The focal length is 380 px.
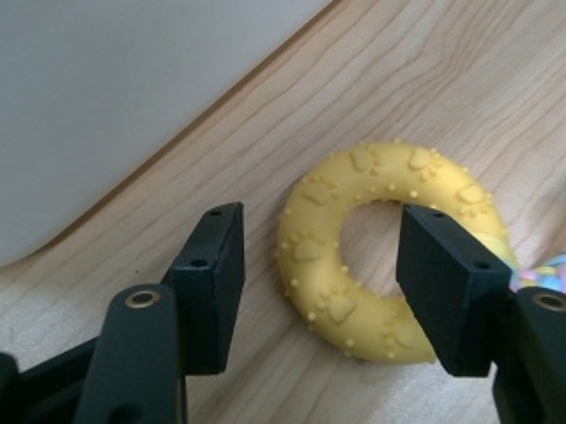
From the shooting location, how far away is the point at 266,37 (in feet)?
0.445

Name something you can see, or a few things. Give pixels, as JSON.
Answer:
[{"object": "yellow ring toy", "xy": [388, 246]}]

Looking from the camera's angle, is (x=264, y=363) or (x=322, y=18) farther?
(x=322, y=18)

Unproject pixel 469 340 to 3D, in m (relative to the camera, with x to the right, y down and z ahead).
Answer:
(0.035, 0.024, 0.072)

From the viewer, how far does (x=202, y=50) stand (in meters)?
0.115

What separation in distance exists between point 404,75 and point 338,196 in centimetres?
7.2

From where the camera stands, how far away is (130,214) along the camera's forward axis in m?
0.137

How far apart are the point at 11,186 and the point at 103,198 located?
0.136 feet

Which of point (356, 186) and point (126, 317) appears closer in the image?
point (126, 317)

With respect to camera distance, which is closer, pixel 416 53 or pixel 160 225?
pixel 160 225

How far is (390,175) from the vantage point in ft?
0.352

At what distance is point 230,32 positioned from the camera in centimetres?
12.0

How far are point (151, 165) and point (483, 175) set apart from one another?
0.125 m

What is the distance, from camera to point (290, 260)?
115 millimetres

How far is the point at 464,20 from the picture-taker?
167 mm

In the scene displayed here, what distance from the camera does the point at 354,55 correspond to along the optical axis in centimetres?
16.0

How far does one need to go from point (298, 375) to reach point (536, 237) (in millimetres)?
97

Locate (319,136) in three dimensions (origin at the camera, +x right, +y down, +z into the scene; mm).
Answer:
(14, -29, 147)
